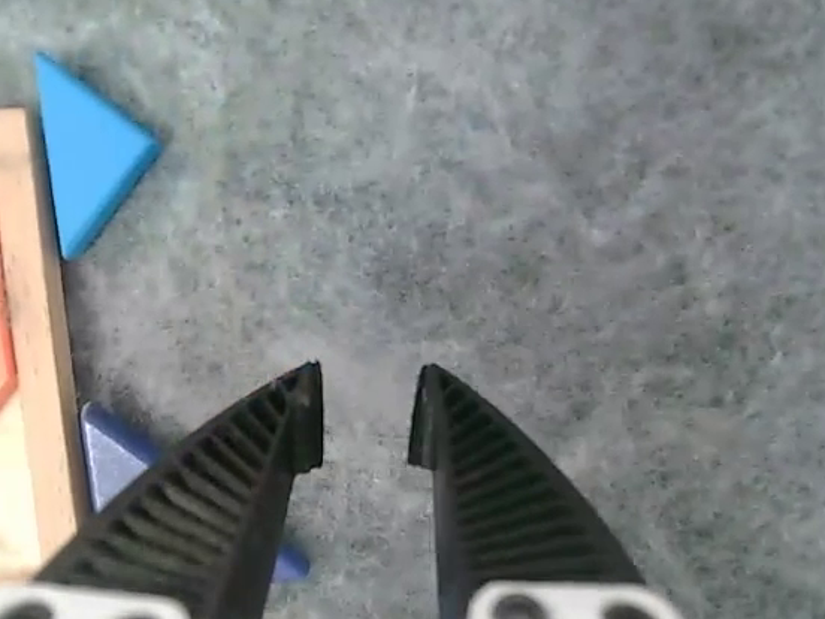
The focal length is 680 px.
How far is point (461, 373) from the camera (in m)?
0.173
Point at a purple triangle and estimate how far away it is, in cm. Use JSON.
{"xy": [111, 456], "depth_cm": 16.2}
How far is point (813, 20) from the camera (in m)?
0.170
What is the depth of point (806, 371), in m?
0.172
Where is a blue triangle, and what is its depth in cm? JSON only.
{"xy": [87, 150], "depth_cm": 15.9}
